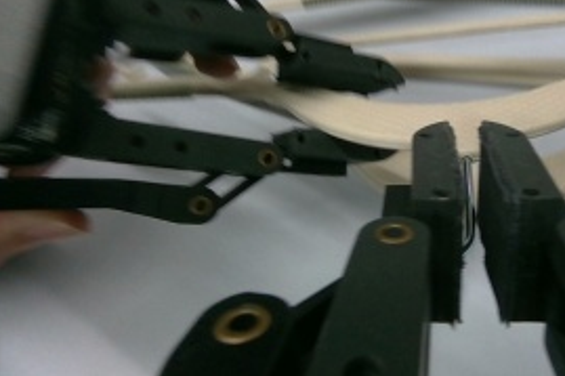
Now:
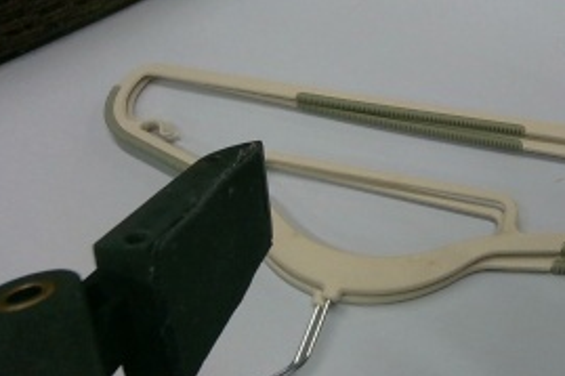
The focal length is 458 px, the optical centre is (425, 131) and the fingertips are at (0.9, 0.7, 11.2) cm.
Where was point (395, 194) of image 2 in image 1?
[506, 82]
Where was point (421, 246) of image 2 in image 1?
[556, 145]
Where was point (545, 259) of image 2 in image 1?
out of view
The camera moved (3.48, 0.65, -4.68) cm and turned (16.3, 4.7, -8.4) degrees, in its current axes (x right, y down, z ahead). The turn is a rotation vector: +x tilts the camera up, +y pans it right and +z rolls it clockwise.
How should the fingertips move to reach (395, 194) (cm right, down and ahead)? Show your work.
Same point in image 1: (506, 82)
Lens distortion: small
Corrected for the turn = (506, 82) rotated by (-16.3, -4.7, 8.4) degrees = (465, 223)
Parallax in x = 465 - 395 = 70 px
Pixels from centre = 465 - 425 = 40 px
Depth = (focal length · move right - pixels from centre · move ahead) / parallax = (458 · 3.48 - 40 · (-4.68)) / 70 = (1593.84 - (-187.2)) / 70 = 1781.04 / 70 = 25.4 cm
Right of the camera = (x - centre x) · depth / focal length = (395 - 425) · 25.4 / 458 = -1.7 cm
Down from the camera = (y - centre y) · depth / focal length = (194 - 131) · 25.4 / 458 = 3.5 cm
From the fingertips = (right, down, depth) - fingertips = (-1.7, 3.5, 25.4) - (0.9, 0.7, 11.2) = (-2.6, 2.8, 14.2) cm
Would the fingertips close on that exact spot? no
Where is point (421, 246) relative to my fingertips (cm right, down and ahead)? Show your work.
Same point in image 1: (556, 145)
Lens distortion: small
Corrected for the turn = (556, 145) rotated by (-16.3, -4.7, 8.4) degrees = (509, 296)
Parallax in x = 509 - 421 = 88 px
Pixels from centre = 509 - 425 = 84 px
Depth = (focal length · move right - pixels from centre · move ahead) / parallax = (458 · 3.48 - 84 · (-4.68)) / 88 = (1593.84 - (-393.12)) / 88 = 1986.96 / 88 = 22.6 cm
Right of the camera = (x - centre x) · depth / focal length = (421 - 425) · 22.6 / 458 = -0.2 cm
Down from the camera = (y - centre y) · depth / focal length = (246 - 131) · 22.6 / 458 = 5.7 cm
From the fingertips = (right, down, depth) - fingertips = (-0.2, 5.7, 22.6) - (0.9, 0.7, 11.2) = (-1.1, 5.0, 11.4) cm
Would the fingertips close on that exact spot? no
